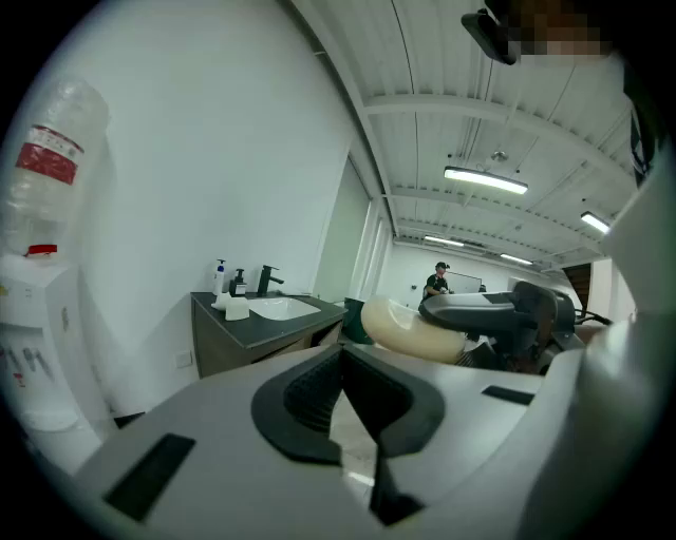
the point at (307, 222) to the dark sink counter at (255, 327) straight line = 0.88 metres.
the black faucet at (265, 280) depth value = 0.87 metres.
the point at (314, 216) minus the dark sink counter at (255, 327) depth = 0.73 metres.
